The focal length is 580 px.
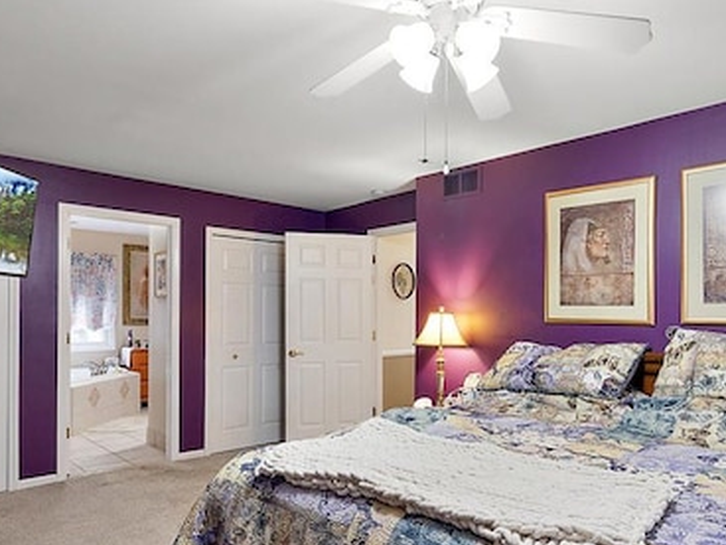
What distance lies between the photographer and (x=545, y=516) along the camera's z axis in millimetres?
1313

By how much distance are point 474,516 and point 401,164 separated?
3193mm

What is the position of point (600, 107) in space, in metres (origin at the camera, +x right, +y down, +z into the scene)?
(1.26, -0.86, 2.98)

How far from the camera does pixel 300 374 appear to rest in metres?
5.11

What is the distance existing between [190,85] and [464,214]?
6.59 feet

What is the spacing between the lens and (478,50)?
1712 mm

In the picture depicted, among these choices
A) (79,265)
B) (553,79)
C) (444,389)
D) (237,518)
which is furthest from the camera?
(79,265)

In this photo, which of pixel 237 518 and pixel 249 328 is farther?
pixel 249 328

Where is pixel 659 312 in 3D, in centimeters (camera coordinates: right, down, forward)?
(166, 22, 302)

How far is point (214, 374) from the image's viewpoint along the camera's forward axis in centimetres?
523

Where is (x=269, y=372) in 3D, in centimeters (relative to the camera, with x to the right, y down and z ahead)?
(-86, 96, 559)

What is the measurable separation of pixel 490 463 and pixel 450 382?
239cm

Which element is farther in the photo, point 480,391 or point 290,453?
point 480,391

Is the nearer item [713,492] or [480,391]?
[713,492]

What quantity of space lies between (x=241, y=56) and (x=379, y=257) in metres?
3.22

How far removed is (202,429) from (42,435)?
1166 mm

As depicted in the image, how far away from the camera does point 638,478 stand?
1594 millimetres

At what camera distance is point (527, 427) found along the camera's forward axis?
2.45 meters

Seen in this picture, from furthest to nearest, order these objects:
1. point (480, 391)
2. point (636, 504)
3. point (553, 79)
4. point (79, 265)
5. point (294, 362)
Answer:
point (79, 265) → point (294, 362) → point (480, 391) → point (553, 79) → point (636, 504)

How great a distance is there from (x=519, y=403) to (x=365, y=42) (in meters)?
1.85

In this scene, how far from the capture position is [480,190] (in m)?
4.09

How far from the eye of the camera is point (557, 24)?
1.70 meters

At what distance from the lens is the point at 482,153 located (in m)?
3.89
